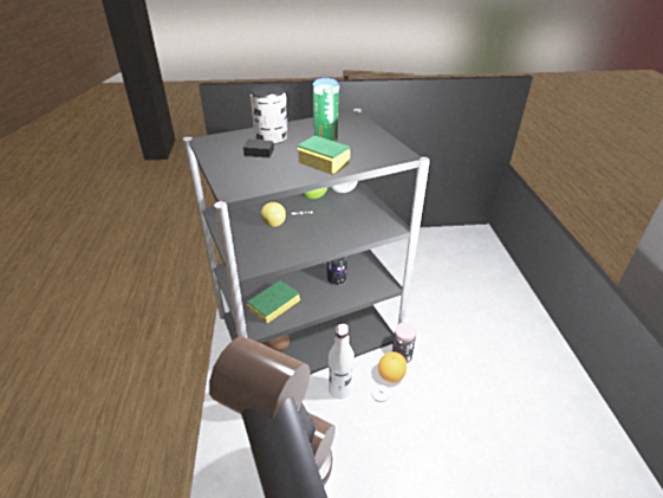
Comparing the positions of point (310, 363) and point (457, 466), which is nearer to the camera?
point (457, 466)

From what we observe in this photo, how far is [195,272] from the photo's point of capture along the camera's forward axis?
2.529 metres

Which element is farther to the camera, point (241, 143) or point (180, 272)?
point (180, 272)

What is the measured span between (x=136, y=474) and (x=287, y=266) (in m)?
1.199

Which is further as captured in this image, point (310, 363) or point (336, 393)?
point (310, 363)

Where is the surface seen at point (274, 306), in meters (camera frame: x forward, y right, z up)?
(1.106, -0.138, -0.140)

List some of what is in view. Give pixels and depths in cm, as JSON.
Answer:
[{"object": "bottle", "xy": [340, 364], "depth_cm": 108.4}, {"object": "can", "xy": [268, 114], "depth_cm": 96.7}, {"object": "sponge", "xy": [324, 155], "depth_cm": 88.9}]

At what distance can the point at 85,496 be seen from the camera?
1.597 m

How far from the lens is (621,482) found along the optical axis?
1.009 meters

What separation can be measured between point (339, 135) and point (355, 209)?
0.641 feet

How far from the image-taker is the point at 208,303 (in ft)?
7.680

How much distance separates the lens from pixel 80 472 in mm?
1661

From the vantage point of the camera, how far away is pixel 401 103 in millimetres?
1454

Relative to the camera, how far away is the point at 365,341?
130.2cm

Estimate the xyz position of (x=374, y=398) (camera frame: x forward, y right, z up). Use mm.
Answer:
(1164, 108, -379)

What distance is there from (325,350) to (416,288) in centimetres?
40.4

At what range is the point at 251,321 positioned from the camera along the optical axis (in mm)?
1105

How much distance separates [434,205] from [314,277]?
0.690 m
